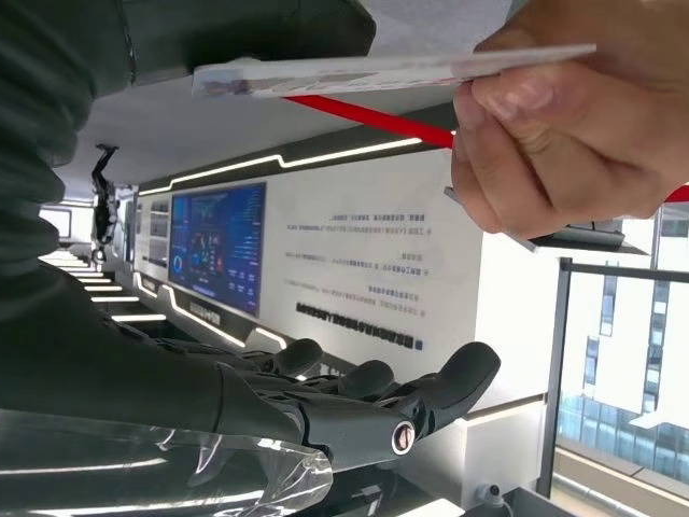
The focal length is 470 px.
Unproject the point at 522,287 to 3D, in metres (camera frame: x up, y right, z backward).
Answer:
(-0.211, 1.322, -3.350)

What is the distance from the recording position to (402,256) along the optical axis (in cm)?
360.5

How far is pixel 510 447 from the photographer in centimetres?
335.8

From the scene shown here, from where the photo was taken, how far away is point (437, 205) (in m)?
3.402

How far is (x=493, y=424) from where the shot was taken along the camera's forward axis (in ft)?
10.580

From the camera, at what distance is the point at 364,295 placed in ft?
12.728

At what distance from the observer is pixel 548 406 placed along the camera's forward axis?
3.622 m

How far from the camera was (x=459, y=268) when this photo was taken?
320.4 centimetres

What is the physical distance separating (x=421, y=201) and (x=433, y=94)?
78.1 centimetres

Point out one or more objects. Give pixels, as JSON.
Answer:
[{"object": "ID card", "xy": [391, 70]}]

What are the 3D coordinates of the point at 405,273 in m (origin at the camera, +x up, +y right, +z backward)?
(-0.112, 0.476, -3.565)

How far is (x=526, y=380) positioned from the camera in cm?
343.6
